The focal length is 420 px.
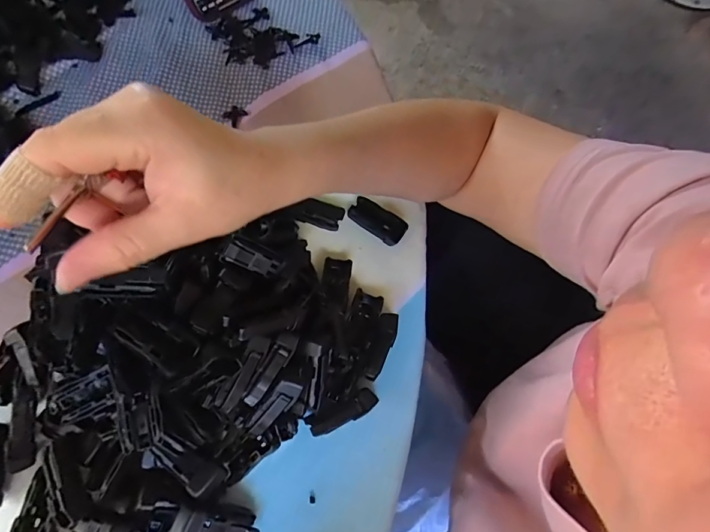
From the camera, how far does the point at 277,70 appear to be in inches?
15.45

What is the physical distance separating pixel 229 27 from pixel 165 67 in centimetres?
7.5

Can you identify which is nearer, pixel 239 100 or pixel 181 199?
pixel 181 199

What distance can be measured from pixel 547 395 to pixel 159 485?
23.8 centimetres

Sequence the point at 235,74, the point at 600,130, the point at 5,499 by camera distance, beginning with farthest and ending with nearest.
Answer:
the point at 600,130 → the point at 235,74 → the point at 5,499

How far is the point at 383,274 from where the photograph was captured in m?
0.322

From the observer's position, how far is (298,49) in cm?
40.6

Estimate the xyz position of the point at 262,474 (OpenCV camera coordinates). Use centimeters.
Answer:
(-5.7, 12.9, 26.2)

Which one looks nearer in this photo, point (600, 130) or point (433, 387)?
point (433, 387)

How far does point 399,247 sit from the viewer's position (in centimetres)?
33.0

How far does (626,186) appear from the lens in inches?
9.42

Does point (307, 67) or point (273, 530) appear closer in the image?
point (273, 530)

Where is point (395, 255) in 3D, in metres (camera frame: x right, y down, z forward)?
(0.032, -0.008, 0.328)

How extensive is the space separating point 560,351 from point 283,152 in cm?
21.8

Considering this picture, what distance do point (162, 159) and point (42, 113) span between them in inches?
11.73

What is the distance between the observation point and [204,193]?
0.606 feet

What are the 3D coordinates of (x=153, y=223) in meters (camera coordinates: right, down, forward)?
(-0.087, -0.019, 0.180)

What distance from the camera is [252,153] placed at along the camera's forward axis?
0.200m

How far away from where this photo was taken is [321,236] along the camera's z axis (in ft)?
1.072

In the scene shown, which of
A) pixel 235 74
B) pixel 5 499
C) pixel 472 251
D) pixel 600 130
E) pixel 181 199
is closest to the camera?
pixel 181 199

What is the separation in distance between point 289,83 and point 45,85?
225 millimetres

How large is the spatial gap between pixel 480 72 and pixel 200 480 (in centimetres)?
161.5

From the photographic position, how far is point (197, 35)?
0.412 meters
